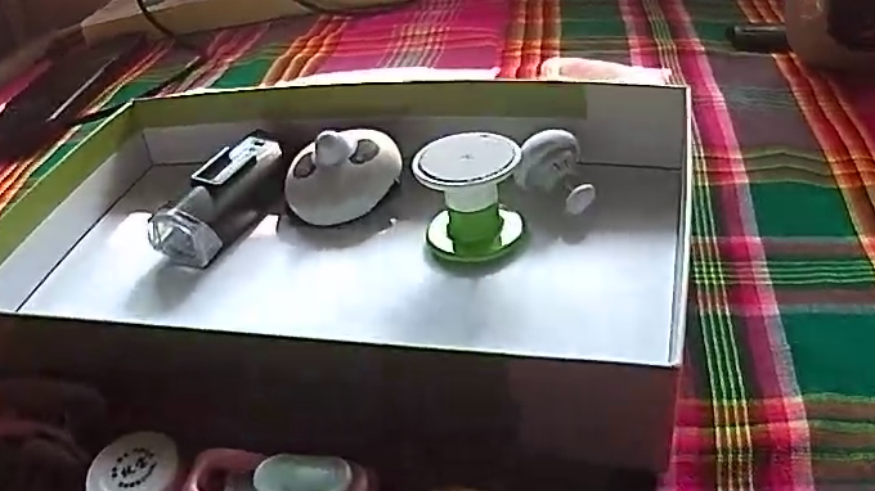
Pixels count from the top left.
Moving the shallow grey box at <322, 345> toward the white round jar: is that a move to the left or to the right in this view? Left.
Is the white round jar a place that the small flashlight reaches by moving closer to the camera or farther from the camera? Closer.
Does the white oval case at <341, 178> span more than 5.8cm in width? Reply YES or NO. NO.
If the robot picked up the white oval case at <341, 178>, which horizontal direction would it need to carry it to reach the white round jar? Left.
Across the image, toward the white round jar, which way does the green-and-white spool need to go? Left or right? Left.
